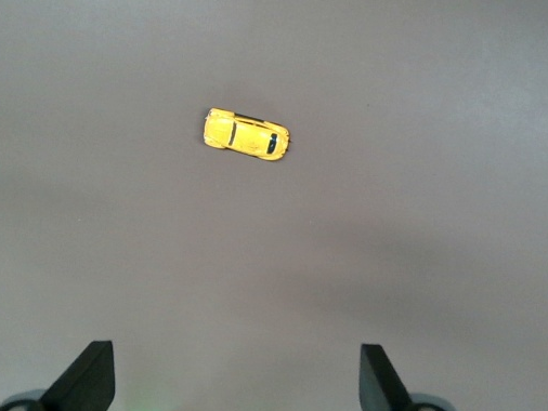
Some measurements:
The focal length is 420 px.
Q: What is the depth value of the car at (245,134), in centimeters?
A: 50.6 cm, roughly.
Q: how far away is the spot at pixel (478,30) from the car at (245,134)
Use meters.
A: About 0.311 m apart.
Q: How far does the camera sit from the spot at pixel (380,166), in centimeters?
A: Approximately 55.2 cm.
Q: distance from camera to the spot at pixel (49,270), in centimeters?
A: It's about 58.8 cm away.
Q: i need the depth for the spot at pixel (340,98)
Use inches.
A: Around 20.8 in.
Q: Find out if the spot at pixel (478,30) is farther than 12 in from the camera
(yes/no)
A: yes
